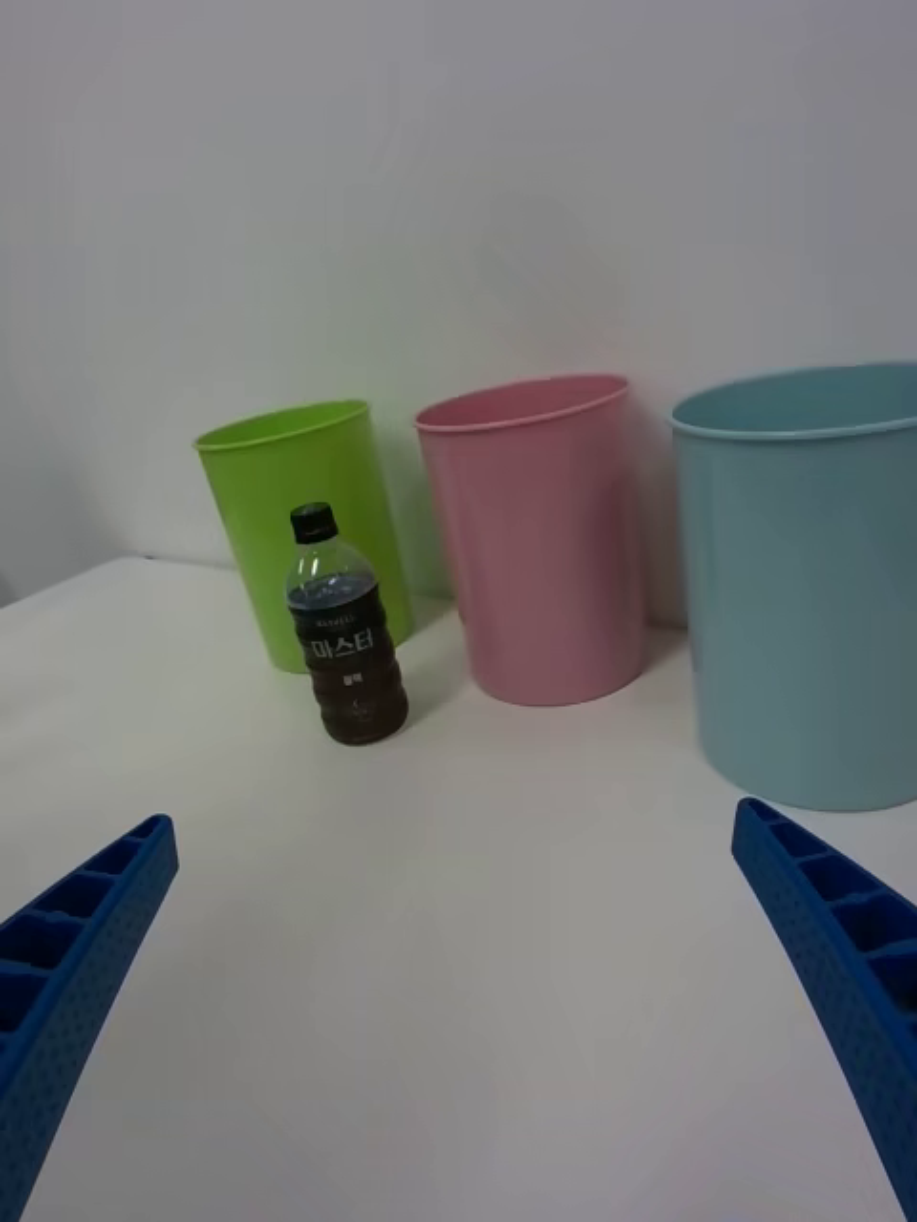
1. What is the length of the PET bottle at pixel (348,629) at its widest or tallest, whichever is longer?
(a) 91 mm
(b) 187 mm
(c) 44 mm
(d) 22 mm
b
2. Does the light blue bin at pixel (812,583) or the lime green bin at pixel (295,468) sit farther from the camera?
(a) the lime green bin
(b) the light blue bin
a
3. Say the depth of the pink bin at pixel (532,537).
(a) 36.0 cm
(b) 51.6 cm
b
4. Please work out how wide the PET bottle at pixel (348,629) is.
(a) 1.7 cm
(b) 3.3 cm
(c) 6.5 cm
c
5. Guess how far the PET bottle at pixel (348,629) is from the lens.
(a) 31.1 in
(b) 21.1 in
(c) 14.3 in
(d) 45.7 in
b
